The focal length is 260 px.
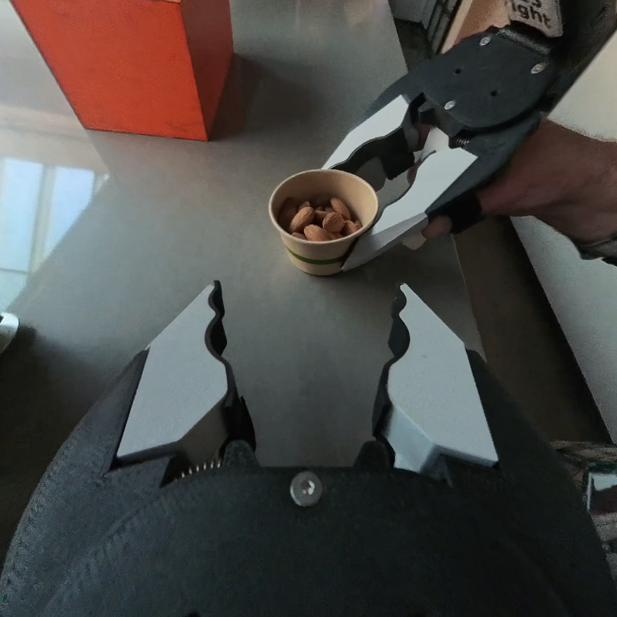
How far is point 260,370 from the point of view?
6.67 inches

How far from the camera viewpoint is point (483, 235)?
1.91 m

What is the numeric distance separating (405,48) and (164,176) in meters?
5.33

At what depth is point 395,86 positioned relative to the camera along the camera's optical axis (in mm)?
187

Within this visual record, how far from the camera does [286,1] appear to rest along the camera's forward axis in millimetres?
573

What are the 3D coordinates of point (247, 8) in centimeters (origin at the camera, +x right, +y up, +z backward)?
(-12.1, 59.7, -51.6)

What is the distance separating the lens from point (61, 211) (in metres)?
0.21

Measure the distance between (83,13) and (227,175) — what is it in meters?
0.15

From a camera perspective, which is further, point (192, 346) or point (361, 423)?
point (361, 423)

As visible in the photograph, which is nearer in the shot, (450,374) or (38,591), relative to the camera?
(38,591)

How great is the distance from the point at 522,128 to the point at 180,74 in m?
0.28

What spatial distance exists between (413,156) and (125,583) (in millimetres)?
262

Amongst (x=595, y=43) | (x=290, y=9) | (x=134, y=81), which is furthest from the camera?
(x=290, y=9)

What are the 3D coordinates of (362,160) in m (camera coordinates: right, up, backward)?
(0.042, 0.115, -0.201)

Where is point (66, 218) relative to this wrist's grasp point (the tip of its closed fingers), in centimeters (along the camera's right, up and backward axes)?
(-19.8, 5.8, -6.0)

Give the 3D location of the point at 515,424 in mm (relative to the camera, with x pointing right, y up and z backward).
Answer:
(51, -29, -64)

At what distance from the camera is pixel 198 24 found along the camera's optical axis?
0.24 m

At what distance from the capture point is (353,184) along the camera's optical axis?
198 mm

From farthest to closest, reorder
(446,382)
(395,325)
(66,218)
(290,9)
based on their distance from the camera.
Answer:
(290,9)
(66,218)
(395,325)
(446,382)

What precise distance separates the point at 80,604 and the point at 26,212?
0.945 feet

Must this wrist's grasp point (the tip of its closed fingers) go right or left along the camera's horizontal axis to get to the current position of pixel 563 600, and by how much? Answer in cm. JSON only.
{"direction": "right", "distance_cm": 3.9}

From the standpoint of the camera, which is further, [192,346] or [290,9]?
[290,9]

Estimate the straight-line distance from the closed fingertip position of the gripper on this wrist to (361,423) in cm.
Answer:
9.3

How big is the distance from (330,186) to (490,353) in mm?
1590

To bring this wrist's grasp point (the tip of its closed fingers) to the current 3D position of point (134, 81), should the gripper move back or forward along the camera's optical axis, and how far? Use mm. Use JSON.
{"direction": "forward", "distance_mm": 86}

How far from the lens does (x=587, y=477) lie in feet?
0.54

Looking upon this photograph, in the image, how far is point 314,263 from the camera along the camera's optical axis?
192 mm
